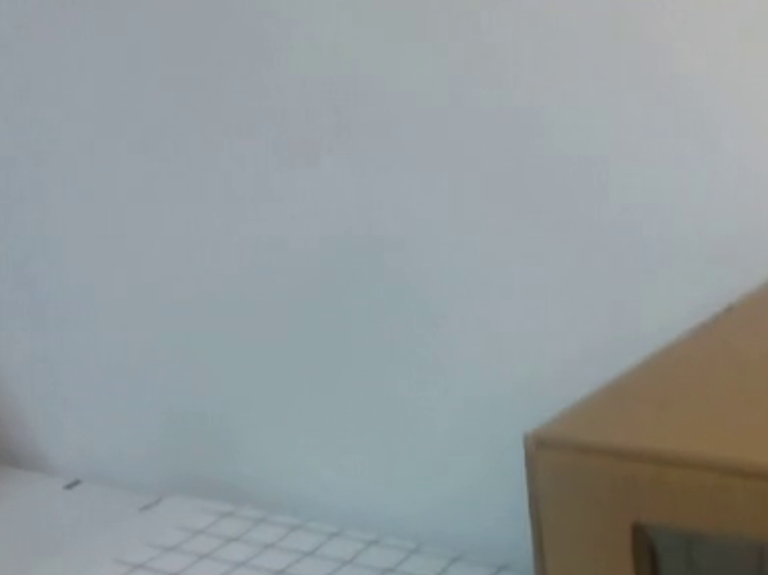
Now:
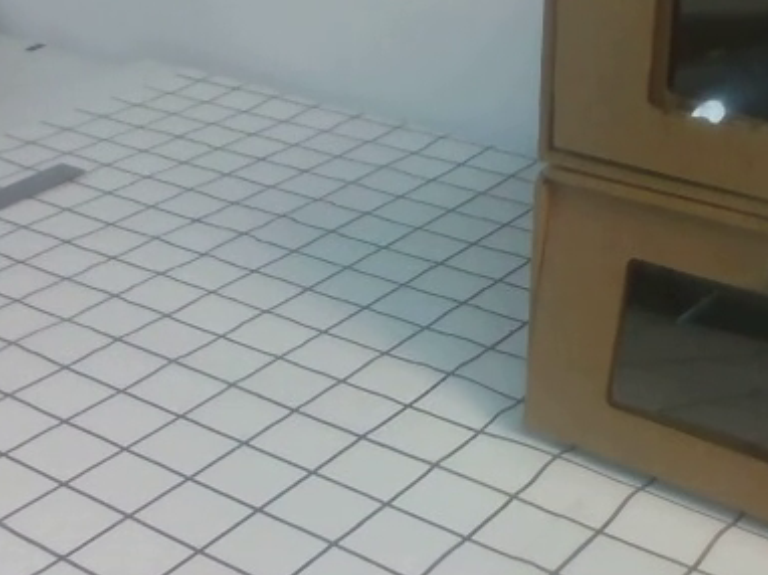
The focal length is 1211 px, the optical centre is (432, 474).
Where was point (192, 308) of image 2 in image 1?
out of view
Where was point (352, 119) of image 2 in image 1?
[371, 544]
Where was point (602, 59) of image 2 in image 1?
out of view
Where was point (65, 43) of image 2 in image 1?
[100, 482]
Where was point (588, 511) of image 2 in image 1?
out of view
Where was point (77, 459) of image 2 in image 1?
out of view
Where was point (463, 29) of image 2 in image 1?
[465, 464]
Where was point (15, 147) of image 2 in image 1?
out of view
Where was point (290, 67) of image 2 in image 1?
[309, 498]
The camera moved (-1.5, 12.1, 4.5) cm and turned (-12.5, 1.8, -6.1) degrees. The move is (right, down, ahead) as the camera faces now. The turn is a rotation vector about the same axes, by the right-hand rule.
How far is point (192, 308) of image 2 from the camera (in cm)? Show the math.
Match in image 1: out of view, so can't triangulate
Depth: about 75.9 cm
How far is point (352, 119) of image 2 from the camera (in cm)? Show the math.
Match in image 1: (371, 544)
Lens distortion: small
Without the rotation = (371, 544) rotated by (12.5, -1.8, 6.1) degrees = (339, 269)
Parallax in y = 269 - 119 = 150 px
Pixels from centre = 269 - 474 = -205 px
Depth = (focal length * move down - pixels from centre * move ahead) / parallax = (1211 * 12.1 - (-205) * 4.5) / 150 = (14653.1 - (-922.5)) / 150 = 15575.6 / 150 = 103.8 cm
